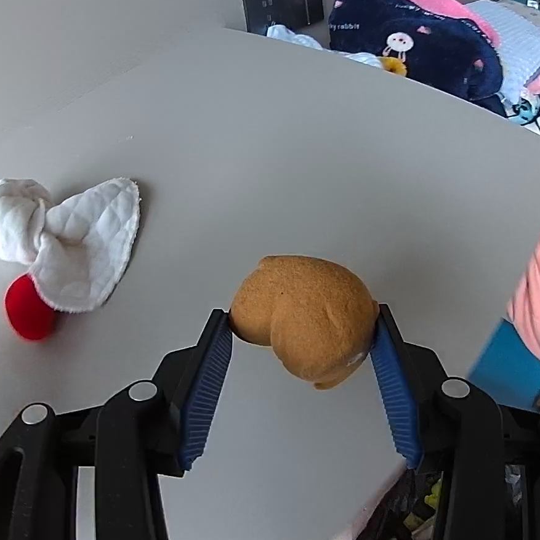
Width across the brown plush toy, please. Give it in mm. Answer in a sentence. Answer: It measures about 42 mm.
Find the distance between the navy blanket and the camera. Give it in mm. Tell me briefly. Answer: 473 mm or so.
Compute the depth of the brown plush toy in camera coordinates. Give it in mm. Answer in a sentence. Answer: It's about 103 mm away.
